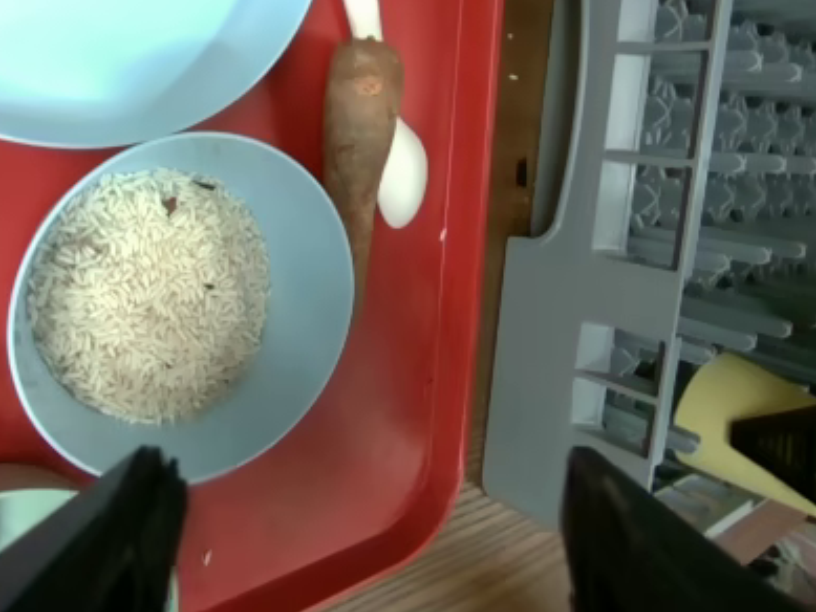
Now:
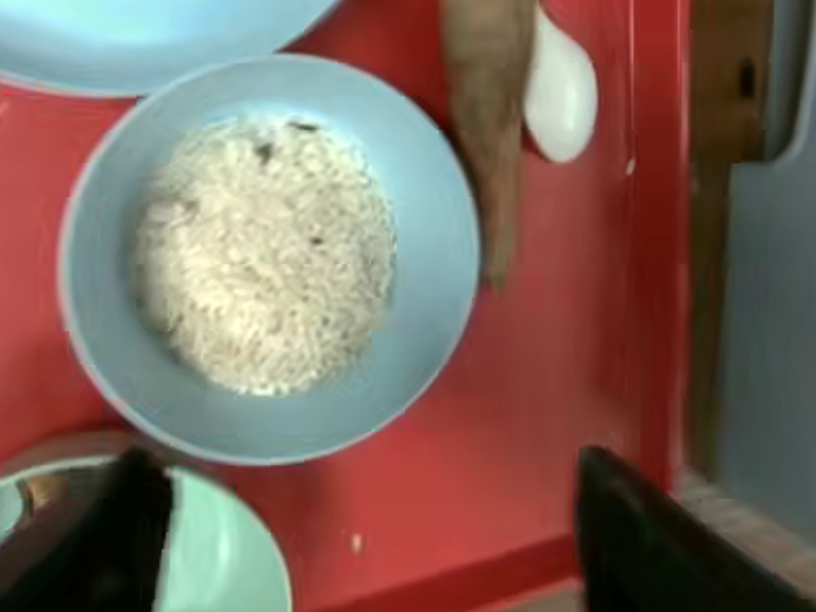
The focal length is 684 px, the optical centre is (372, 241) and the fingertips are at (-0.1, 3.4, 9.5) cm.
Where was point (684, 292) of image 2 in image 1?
[475, 335]
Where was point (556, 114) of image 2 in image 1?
[398, 190]
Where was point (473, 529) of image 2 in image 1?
[304, 540]
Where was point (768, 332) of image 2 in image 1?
[526, 365]
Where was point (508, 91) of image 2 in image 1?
[374, 171]
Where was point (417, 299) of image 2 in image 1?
[284, 339]
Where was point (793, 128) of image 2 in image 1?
[554, 214]
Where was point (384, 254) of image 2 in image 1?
[260, 300]
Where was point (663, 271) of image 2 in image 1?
[461, 318]
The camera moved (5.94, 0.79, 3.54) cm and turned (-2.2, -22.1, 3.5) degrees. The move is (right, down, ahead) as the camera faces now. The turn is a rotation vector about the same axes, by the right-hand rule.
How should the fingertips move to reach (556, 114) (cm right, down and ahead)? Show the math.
In image 1: (398, 190)
Lens distortion: small
Corrected for the turn = (398, 190) rotated by (2.2, 22.1, -3.5) degrees = (676, 147)
Parallax in x = 676 - 556 = 120 px
Pixels from centre = 676 - 372 = 304 px
Depth = (focal length * move right - pixels from centre * move ahead) / parallax = (684 * 5.94 - 304 * 3.54) / 120 = (4062.96 - 1076.16) / 120 = 2986.8 / 120 = 24.9 cm
Right of the camera = (x - centre x) * depth / focal length = (556 - 372) * 24.9 / 684 = 6.7 cm
Down from the camera = (y - centre y) * depth / focal length = (114 - 241) * 24.9 / 684 = -4.6 cm
From the fingertips = (right, down, depth) - fingertips = (6.7, -4.6, 24.9) - (-0.1, 3.4, 9.5) = (6.8, -8.0, 15.4) cm
Between the fingers? no
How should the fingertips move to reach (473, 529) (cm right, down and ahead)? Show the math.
In image 1: (304, 540)
Lens distortion: small
Corrected for the turn = (304, 540) rotated by (2.2, 22.1, -3.5) degrees = (591, 516)
Parallax in x = 591 - 473 = 118 px
Pixels from centre = 591 - 372 = 219 px
Depth = (focal length * move right - pixels from centre * move ahead) / parallax = (684 * 5.94 - 219 * 3.54) / 118 = (4062.96 - 775.26) / 118 = 3287.7 / 118 = 27.9 cm
Right of the camera = (x - centre x) * depth / focal length = (473 - 372) * 27.9 / 684 = 4.1 cm
Down from the camera = (y - centre y) * depth / focal length = (529 - 241) * 27.9 / 684 = 11.7 cm
From the fingertips = (right, down, depth) - fingertips = (4.1, 11.7, 27.9) - (-0.1, 3.4, 9.5) = (4.2, 8.3, 18.4) cm
Between the fingers? no
